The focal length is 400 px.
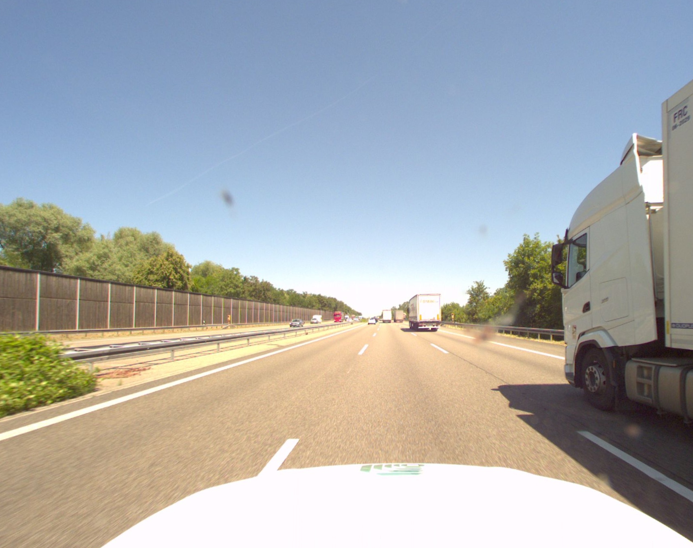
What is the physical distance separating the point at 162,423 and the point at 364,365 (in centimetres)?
740

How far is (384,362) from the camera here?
42.7 ft

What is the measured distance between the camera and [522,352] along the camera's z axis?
15.7 metres

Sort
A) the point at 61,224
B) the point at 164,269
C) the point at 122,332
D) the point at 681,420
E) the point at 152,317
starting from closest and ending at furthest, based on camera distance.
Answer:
the point at 681,420 < the point at 122,332 < the point at 152,317 < the point at 164,269 < the point at 61,224

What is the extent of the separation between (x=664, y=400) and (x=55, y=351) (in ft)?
36.2

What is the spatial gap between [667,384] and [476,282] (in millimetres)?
59149

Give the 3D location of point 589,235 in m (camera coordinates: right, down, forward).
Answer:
(3.96, -0.61, 6.13)

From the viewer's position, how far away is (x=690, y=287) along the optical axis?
3980 millimetres

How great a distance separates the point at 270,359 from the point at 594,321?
37.3 feet

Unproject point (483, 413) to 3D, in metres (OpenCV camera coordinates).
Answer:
(2.14, 2.13, 5.75)

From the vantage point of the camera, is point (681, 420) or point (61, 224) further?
point (61, 224)

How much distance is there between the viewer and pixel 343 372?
11.0 meters

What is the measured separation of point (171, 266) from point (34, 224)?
23.2m

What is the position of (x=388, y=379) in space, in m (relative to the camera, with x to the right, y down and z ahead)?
(1.04, 2.55, 9.39)

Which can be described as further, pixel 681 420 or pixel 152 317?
pixel 152 317

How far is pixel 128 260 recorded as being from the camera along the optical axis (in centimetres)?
6243

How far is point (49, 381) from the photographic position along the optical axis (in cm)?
805

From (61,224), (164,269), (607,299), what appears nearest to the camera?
(607,299)

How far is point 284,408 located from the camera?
264 inches

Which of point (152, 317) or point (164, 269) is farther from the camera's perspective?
point (164, 269)

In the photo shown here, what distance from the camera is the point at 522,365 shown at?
11.6 metres

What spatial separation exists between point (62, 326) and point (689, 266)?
43.0m

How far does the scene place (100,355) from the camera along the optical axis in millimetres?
10973
